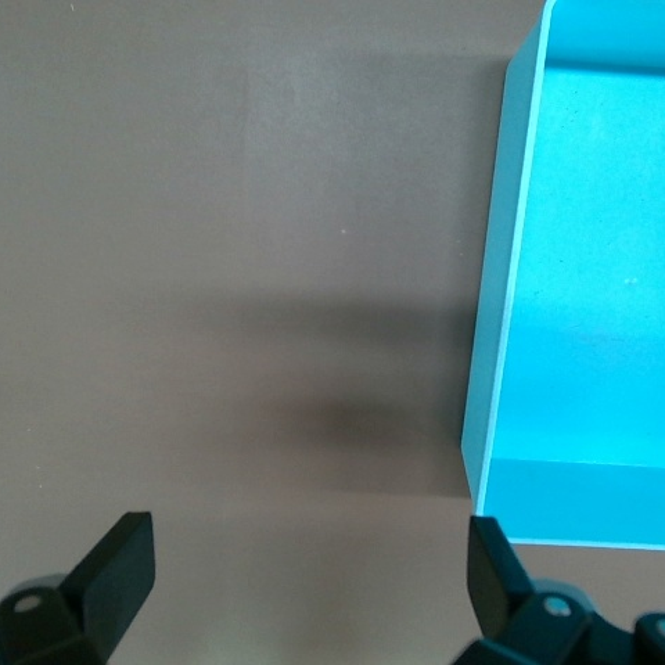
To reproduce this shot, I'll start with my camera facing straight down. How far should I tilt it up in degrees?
14
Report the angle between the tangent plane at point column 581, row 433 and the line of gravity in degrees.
89
